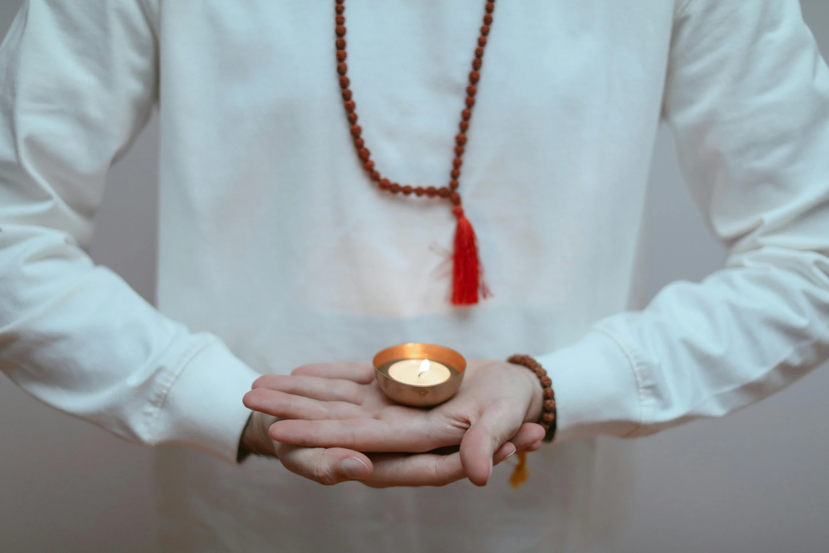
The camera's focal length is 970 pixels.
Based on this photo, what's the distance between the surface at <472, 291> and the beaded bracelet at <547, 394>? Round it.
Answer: approx. 9 centimetres
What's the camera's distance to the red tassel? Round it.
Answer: approx. 66 centimetres
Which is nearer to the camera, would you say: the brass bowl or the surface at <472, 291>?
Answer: the brass bowl
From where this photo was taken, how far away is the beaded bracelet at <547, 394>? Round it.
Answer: approx. 61 centimetres
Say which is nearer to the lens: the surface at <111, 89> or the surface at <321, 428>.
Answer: the surface at <321, 428>
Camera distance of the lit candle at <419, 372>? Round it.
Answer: approx. 58 centimetres
